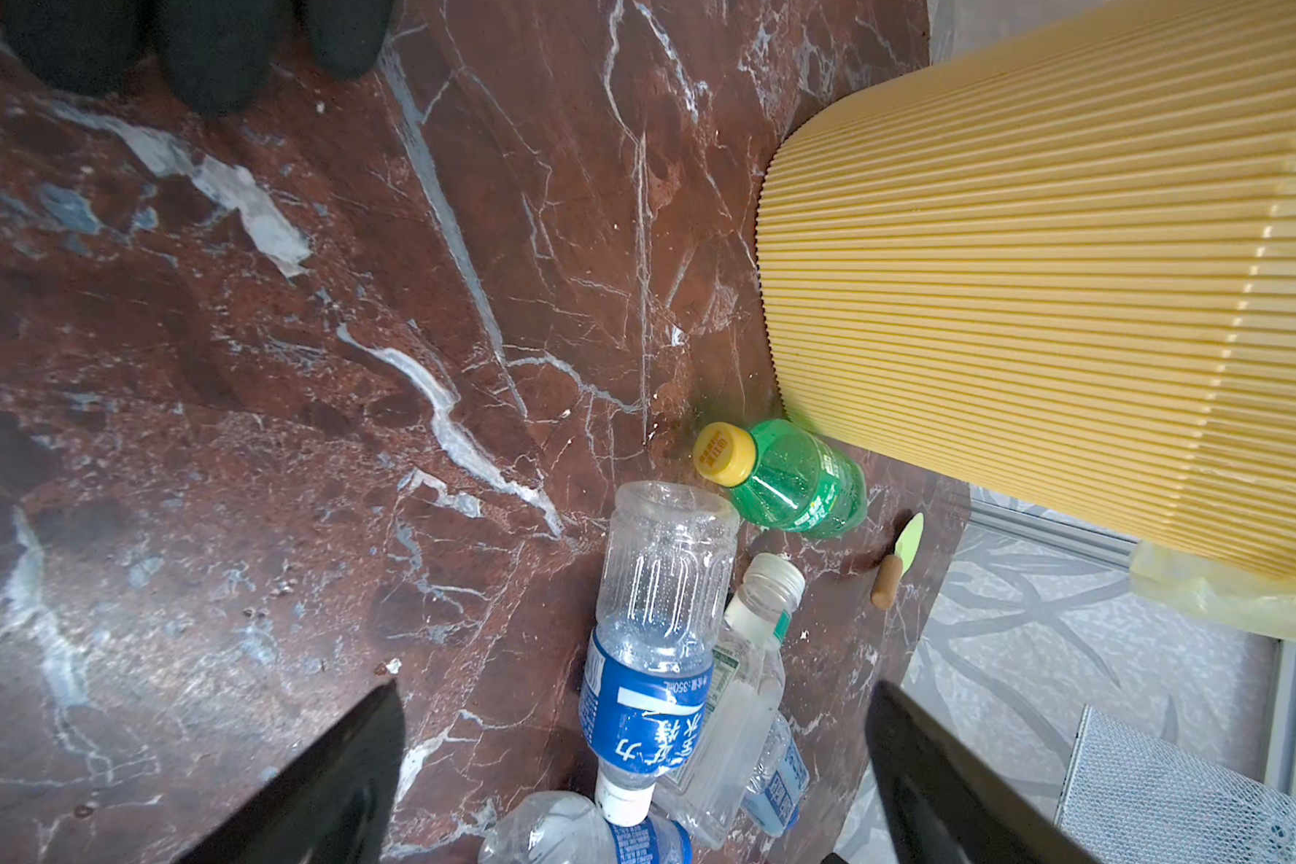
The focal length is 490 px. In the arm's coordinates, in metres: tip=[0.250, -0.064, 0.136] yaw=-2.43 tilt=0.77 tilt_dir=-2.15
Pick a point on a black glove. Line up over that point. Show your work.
Black glove: at (74, 36)
Spot straight below the gripper: (391, 505)
Error right in the image ≈ -0.054 m
Error up in the image ≈ 0.121 m
Image right, in the arm's axes = (cos(yaw), sin(yaw)) = (cos(-2.43), sin(-2.43)) = (-0.757, -0.653)
Image up, in the arm's axes = (-sin(yaw), cos(yaw)) = (0.653, -0.757)
Move = error right × image right + error up × image up = -0.054 × (-0.757, -0.653) + 0.121 × (0.653, -0.757) = (0.120, -0.056) m
Goal = tip + move = (0.250, -0.064) + (0.120, -0.056) = (0.370, -0.120) m
Length of the move = √(0.120² + (-0.056)²) = 0.132 m
Lined up to begin with (within 0.02 m)? 0.132 ≥ 0.02, so no
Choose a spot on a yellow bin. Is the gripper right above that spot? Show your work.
Yellow bin: at (1046, 227)
Spot straight below the gripper: (391, 505)
Error right in the image ≈ 0.209 m
Error up in the image ≈ 0.095 m
Image right, in the arm's axes = (cos(yaw), sin(yaw)) = (cos(-2.43), sin(-2.43)) = (-0.757, -0.653)
Image up, in the arm's axes = (-sin(yaw), cos(yaw)) = (0.653, -0.757)
Move = error right × image right + error up × image up = 0.209 × (-0.757, -0.653) + 0.095 × (0.653, -0.757) = (-0.096, -0.208) m
Goal = tip + move = (0.250, -0.064) + (-0.096, -0.208) = (0.154, -0.272) m
Length of the move = √((-0.096)² + (-0.208)²) = 0.229 m
Lined up (within 0.02 m)? 0.229 ≥ 0.02, so no
